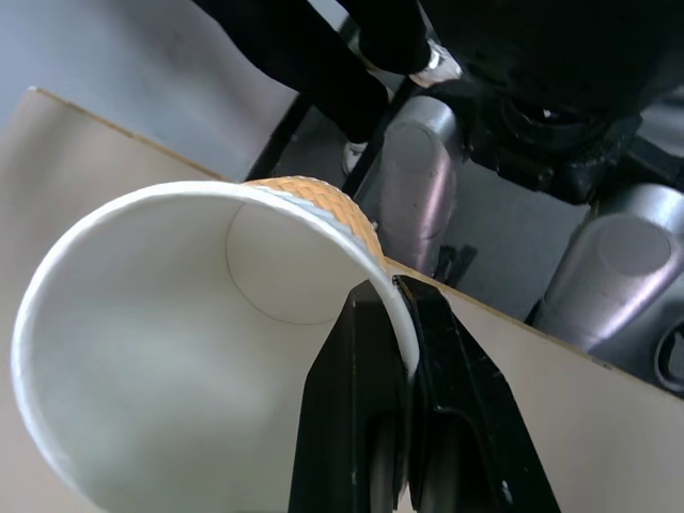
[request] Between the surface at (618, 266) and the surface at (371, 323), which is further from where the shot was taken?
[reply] the surface at (618, 266)
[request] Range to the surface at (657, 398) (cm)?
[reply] ~24.1 centimetres
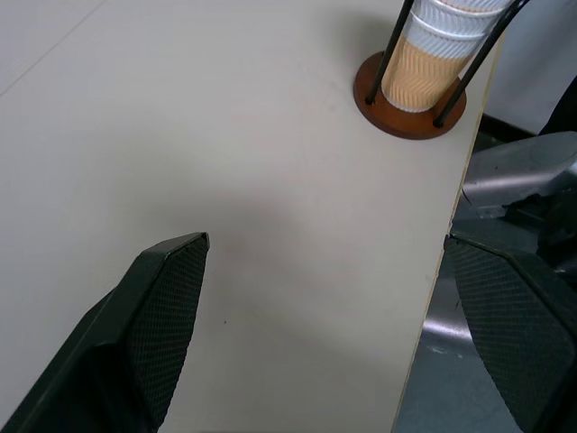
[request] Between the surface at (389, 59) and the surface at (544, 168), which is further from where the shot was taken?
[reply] the surface at (544, 168)
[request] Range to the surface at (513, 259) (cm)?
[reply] ~7.7 centimetres
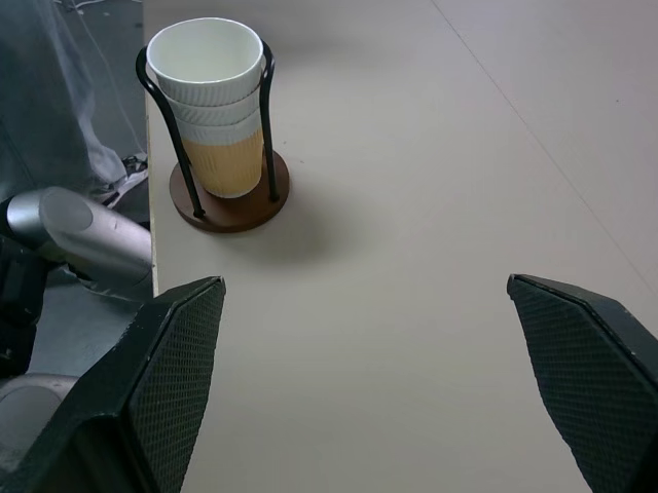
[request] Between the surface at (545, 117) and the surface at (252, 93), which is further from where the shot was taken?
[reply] the surface at (545, 117)
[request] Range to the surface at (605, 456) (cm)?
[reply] ~6.8 centimetres
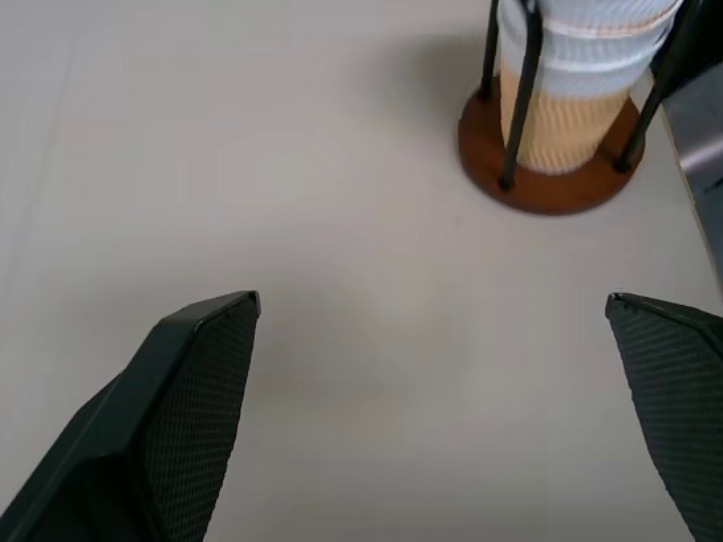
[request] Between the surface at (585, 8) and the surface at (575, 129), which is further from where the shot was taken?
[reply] the surface at (575, 129)
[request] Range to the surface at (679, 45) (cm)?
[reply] ~21.2 centimetres
